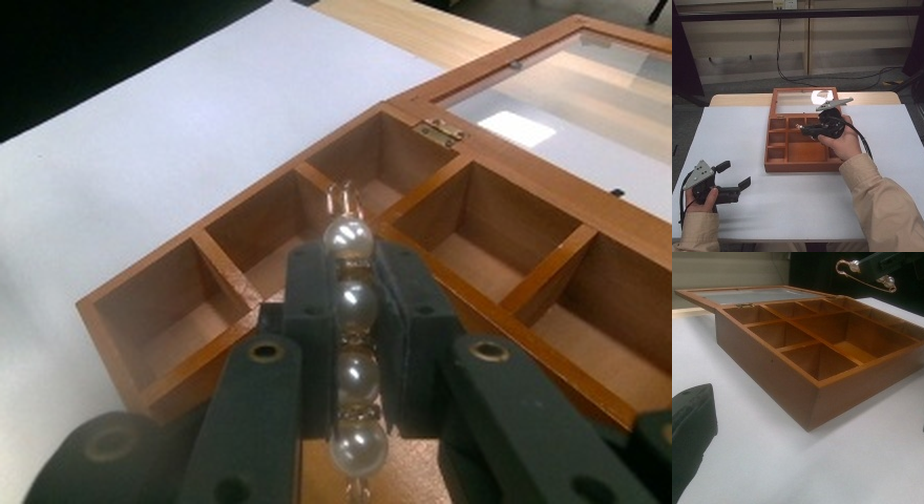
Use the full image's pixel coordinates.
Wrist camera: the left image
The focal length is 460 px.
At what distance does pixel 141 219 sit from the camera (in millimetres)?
299

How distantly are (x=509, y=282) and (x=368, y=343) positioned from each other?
0.170 m

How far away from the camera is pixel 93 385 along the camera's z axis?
229mm

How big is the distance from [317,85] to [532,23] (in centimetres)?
142.3

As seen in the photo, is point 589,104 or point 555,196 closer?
point 555,196

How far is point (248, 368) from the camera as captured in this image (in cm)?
6.5

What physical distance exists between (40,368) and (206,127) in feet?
0.678

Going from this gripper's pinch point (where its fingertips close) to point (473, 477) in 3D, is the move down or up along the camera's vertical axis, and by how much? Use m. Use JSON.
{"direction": "down", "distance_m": 0.026}

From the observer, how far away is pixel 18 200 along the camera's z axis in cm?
32.8

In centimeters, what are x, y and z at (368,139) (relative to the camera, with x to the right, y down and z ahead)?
(1.8, -6.4, 26.3)

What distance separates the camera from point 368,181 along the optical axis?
28.7 centimetres

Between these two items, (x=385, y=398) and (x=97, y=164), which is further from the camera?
(x=97, y=164)

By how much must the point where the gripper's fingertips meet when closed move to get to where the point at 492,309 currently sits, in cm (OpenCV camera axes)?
(5.6, 1.5, 6.1)

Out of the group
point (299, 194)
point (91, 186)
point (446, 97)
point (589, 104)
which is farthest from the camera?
point (91, 186)

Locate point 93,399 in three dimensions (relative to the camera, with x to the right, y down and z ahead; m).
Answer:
(-0.123, 0.075, 0.224)

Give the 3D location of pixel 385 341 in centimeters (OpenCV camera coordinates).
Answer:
(0.9, 1.6, 8.3)

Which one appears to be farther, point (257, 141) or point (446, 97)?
point (257, 141)

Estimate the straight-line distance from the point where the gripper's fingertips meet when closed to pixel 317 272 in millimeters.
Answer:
27

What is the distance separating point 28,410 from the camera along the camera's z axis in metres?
0.224

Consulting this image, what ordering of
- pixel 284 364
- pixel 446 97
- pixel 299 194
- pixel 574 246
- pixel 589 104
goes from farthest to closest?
pixel 589 104 > pixel 446 97 > pixel 299 194 > pixel 574 246 > pixel 284 364

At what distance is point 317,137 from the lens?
1.072 feet

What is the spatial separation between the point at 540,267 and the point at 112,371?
17.5cm

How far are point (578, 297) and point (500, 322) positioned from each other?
69 mm

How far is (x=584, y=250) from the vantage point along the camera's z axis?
0.635 ft

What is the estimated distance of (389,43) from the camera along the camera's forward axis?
1.271 ft

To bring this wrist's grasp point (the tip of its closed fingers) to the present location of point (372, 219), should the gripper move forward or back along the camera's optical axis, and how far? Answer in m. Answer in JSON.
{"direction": "forward", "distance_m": 0.096}

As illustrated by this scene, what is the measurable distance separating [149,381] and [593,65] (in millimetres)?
320
